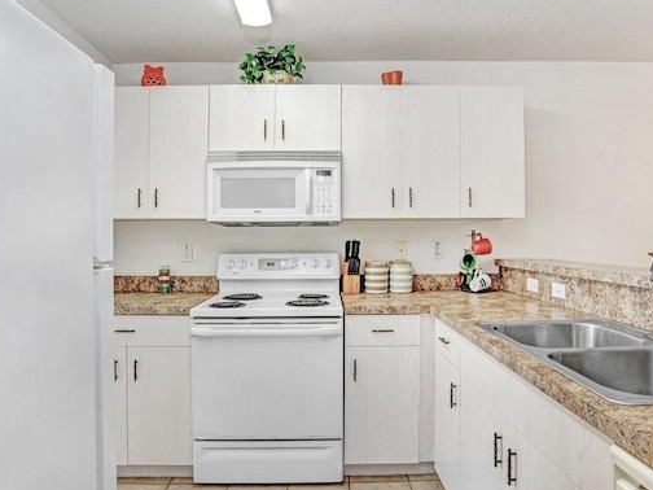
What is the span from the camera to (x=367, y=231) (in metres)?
3.14

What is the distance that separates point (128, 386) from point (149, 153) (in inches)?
50.2

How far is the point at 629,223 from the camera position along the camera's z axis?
3147 millimetres

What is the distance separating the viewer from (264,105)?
2.78 metres

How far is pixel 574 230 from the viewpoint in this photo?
10.3ft

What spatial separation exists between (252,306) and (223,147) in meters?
0.93

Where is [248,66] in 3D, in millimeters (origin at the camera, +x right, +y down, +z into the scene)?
(-449, -1024, 2803)

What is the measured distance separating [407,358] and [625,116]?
2180 millimetres

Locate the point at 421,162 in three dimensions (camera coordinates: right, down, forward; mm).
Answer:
(551, -476, 2810)

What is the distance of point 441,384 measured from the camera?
2364mm

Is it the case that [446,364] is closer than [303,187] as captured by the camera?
Yes

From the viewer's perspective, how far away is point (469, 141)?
9.18 ft

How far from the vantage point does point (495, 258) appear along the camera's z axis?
316cm

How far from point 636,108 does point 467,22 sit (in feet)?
4.66

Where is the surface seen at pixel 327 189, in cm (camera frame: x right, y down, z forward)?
(0, -31, 274)

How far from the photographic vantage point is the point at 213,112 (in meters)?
2.79

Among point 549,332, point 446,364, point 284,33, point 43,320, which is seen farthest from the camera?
point 284,33

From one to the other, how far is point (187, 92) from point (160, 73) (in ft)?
0.80

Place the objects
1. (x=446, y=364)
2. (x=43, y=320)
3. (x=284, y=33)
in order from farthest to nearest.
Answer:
(x=284, y=33), (x=446, y=364), (x=43, y=320)

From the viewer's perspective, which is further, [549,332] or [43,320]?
[549,332]

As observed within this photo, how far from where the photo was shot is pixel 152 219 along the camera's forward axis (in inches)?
114

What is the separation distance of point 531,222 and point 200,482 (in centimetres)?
247
